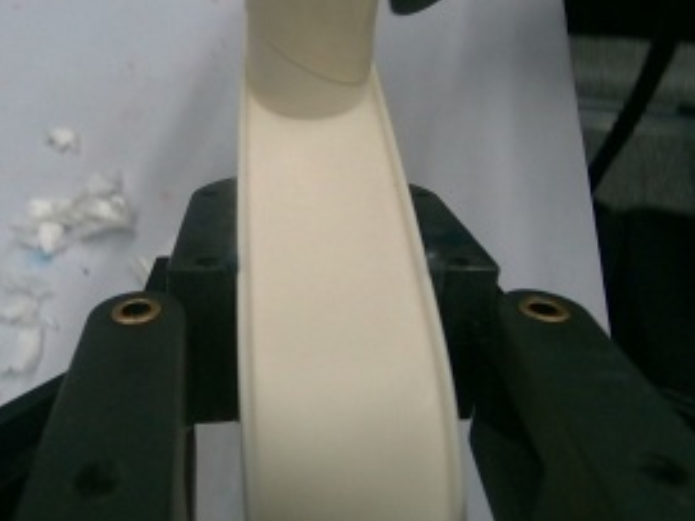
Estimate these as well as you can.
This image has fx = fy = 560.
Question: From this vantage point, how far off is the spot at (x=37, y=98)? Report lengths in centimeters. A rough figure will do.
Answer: Approx. 28cm

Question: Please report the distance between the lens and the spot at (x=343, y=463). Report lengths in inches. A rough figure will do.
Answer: Approx. 3in

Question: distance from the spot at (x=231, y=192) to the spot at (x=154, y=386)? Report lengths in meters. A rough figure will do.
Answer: Approx. 0.06m

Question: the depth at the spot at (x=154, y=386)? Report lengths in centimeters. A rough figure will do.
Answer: Approx. 6cm

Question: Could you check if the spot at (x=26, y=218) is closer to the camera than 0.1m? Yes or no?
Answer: No

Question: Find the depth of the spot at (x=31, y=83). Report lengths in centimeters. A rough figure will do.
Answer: Approx. 29cm

